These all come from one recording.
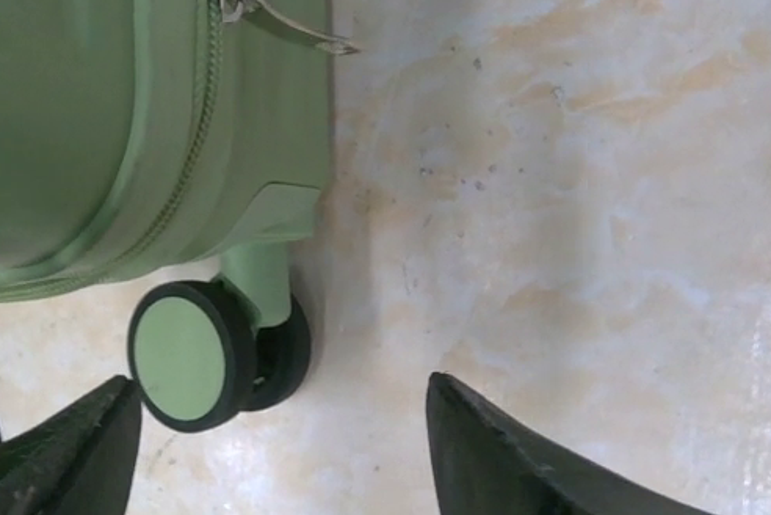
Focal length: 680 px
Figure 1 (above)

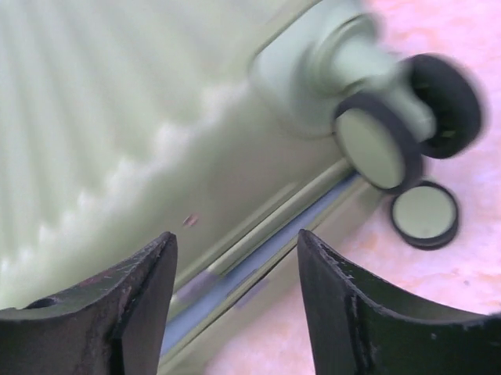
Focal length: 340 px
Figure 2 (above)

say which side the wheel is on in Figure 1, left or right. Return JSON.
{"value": "left"}
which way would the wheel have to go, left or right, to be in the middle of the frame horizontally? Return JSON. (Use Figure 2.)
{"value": "left"}
